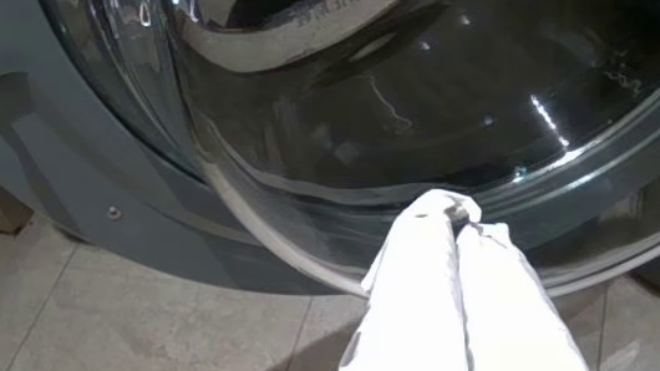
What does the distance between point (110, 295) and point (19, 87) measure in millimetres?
697

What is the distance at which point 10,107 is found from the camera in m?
0.417

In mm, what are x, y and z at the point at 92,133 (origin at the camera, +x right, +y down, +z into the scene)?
(-122, -25, 431)

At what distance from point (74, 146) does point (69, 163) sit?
13 mm

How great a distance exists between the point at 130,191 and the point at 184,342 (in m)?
0.569

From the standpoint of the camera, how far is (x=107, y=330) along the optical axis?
1.029 m

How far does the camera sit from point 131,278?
42.30 inches

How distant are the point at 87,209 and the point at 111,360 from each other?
1.912 ft

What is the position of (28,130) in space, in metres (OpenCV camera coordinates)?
(-0.153, -0.027, 0.427)

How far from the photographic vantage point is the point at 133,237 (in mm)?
488

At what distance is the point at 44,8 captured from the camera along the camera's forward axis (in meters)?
0.381

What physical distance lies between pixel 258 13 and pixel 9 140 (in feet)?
0.469

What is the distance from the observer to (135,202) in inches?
18.42

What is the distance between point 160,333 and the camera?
3.313 ft

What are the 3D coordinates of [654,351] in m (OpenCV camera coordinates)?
(0.359, 0.183, 0.868)

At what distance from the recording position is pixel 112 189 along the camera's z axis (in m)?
0.459

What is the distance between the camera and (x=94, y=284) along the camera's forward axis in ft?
3.553
